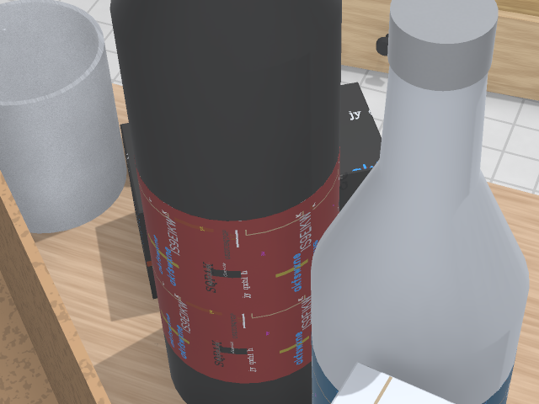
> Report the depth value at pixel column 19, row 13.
about 67.1 cm
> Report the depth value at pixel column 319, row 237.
about 50.6 cm
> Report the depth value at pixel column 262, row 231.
about 47.9 cm
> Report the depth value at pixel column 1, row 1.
about 183.1 cm
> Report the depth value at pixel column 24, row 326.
about 63.1 cm
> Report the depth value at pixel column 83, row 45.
about 67.6 cm
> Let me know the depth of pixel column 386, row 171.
about 36.5 cm
